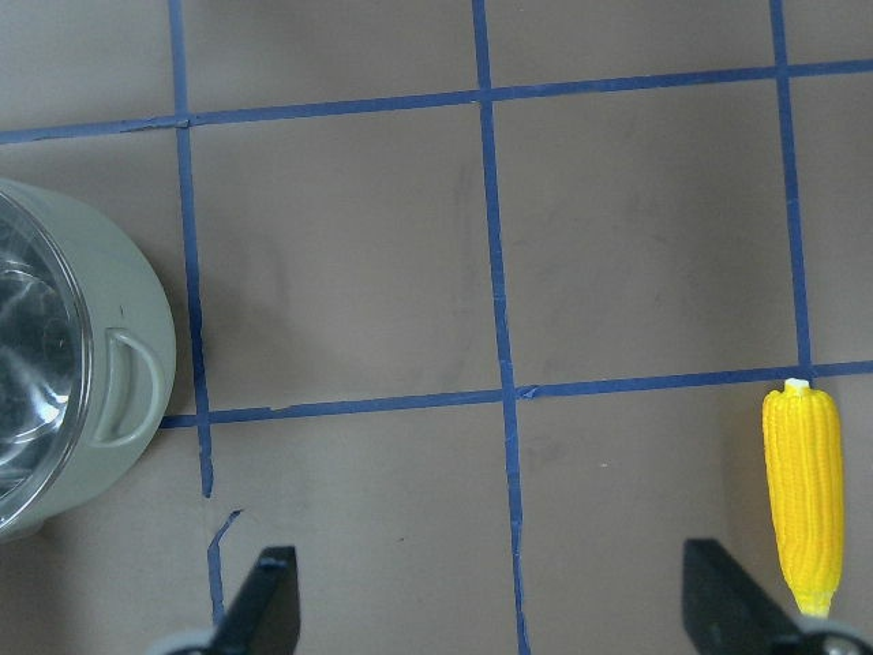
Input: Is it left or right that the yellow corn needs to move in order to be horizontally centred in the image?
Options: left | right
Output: left
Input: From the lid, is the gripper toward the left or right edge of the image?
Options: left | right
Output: right
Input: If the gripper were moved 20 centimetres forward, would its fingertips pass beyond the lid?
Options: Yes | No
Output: No
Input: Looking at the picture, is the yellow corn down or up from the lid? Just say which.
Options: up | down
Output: down
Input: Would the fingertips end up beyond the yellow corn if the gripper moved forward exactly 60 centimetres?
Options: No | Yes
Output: Yes
